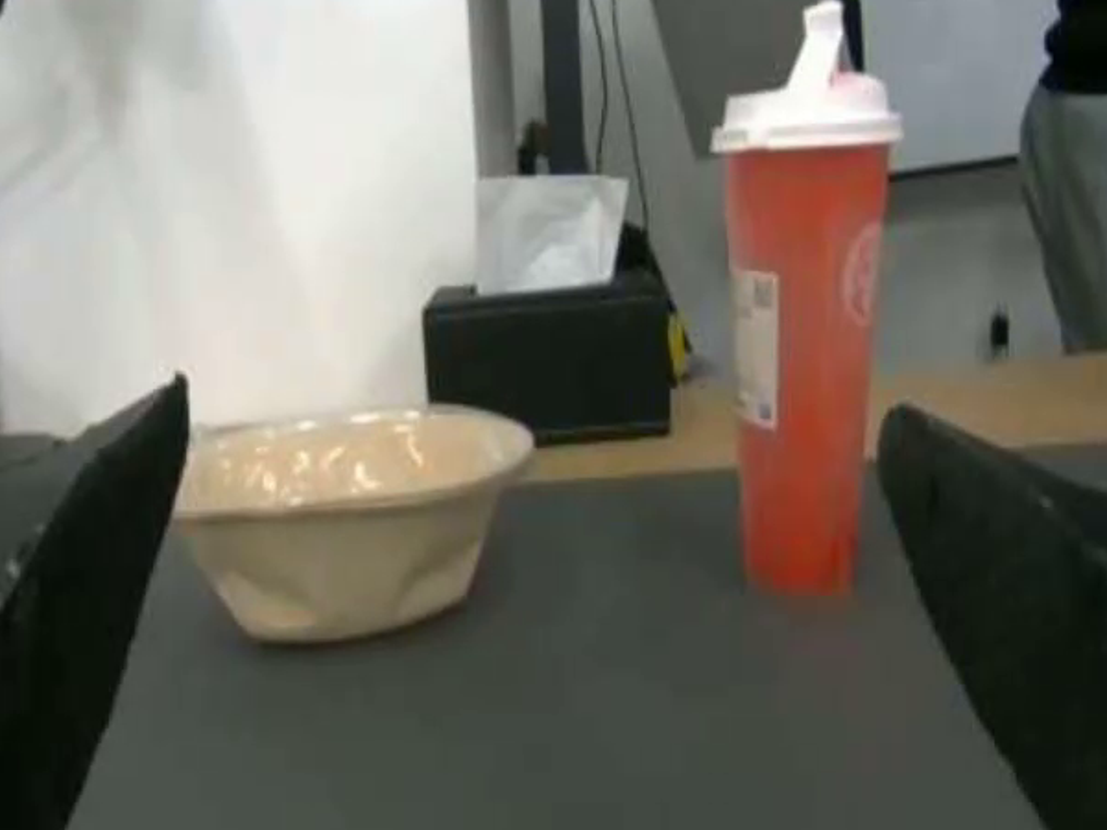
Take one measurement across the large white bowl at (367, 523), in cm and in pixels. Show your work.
Actual size ≈ 15.5 cm
Opposite edges: (189, 545), (493, 509)
Size in pixels = sqrt((493 - 189)^2 + (545 - 509)^2) = 306 px
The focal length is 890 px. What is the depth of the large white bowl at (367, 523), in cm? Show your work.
Distance = focal length * actual size / size in pixels = 890 * 15.5 / 306 = 45.1 cm
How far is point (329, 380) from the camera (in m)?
0.92
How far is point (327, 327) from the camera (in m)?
0.91
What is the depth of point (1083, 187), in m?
1.08
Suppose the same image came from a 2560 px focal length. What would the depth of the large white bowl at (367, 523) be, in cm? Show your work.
Distance = focal length * actual size / size in pixels = 2560 * 15.5 / 306 = 129.7 cm
